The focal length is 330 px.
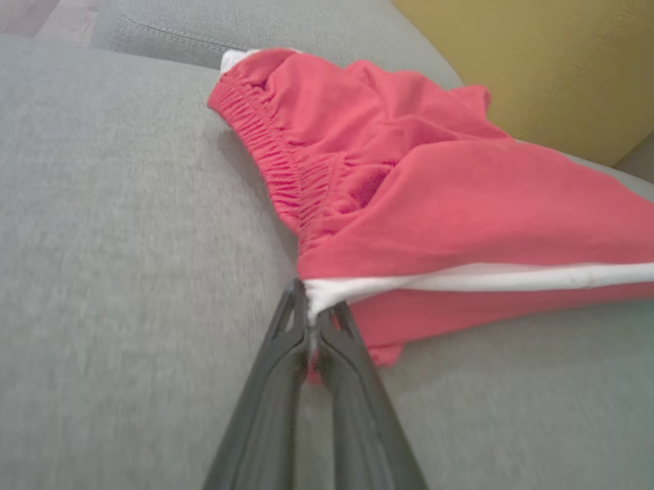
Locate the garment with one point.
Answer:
(440,197)

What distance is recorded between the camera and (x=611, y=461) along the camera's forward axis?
131mm

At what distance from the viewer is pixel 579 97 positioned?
0.512m

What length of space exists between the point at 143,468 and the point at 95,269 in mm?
66

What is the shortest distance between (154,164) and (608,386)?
23.8cm

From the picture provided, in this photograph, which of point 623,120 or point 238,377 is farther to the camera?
point 623,120

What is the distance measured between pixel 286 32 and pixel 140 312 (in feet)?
1.398

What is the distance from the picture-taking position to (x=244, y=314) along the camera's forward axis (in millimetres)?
118

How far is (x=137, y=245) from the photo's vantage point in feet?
0.398

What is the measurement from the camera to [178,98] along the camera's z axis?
0.200 m

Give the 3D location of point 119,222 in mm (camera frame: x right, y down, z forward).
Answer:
(-81, -9, 125)

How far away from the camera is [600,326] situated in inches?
7.14

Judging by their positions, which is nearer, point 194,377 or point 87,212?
point 194,377

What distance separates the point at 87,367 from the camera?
91 mm

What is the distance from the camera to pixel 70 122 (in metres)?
0.154

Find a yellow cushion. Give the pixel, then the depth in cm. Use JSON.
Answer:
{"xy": [562, 60], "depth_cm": 49.8}

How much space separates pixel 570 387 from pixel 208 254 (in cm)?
16.7

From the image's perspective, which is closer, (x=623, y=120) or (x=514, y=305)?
(x=514, y=305)

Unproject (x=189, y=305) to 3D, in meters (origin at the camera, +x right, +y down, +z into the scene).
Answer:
(-0.048, 0.021, 0.113)
